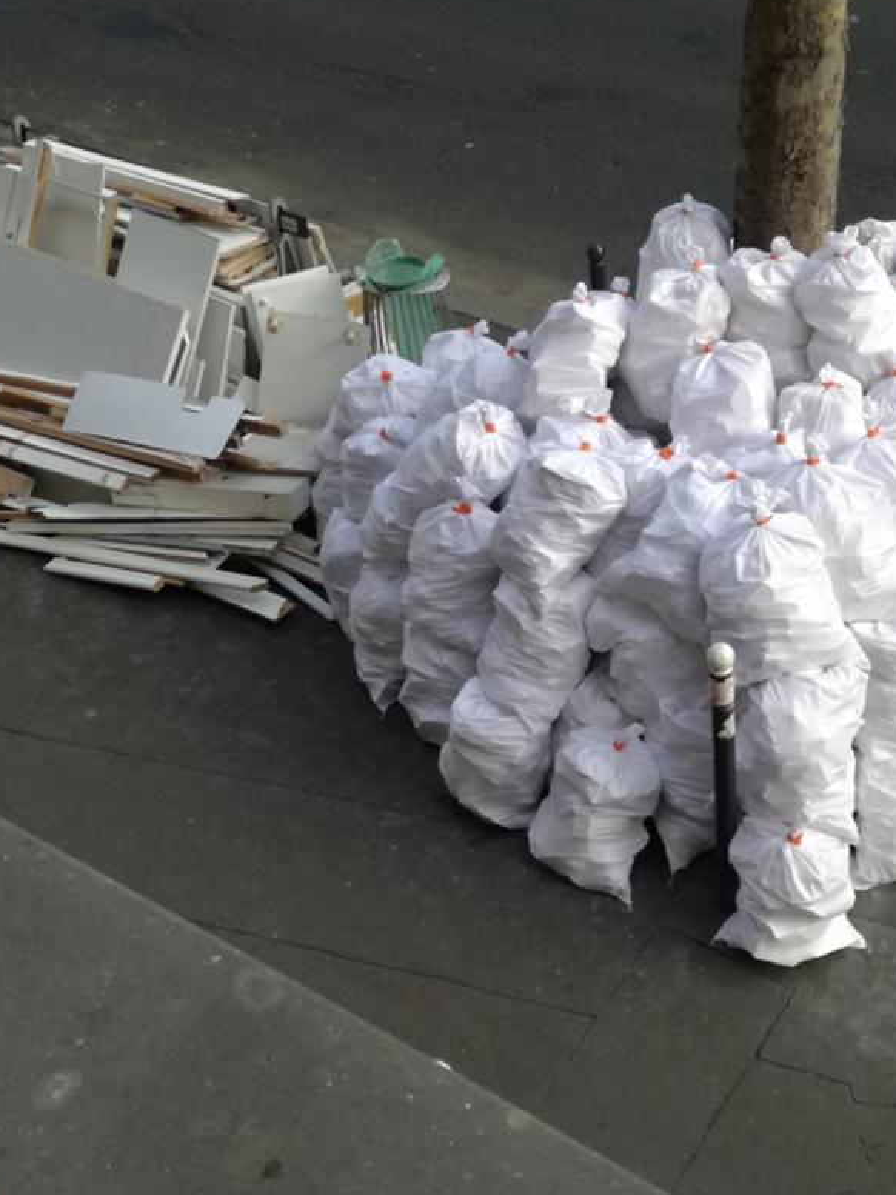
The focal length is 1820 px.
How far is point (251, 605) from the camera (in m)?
6.781
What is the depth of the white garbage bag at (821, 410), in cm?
580.1
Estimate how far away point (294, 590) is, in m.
6.855
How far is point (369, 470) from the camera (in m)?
6.391
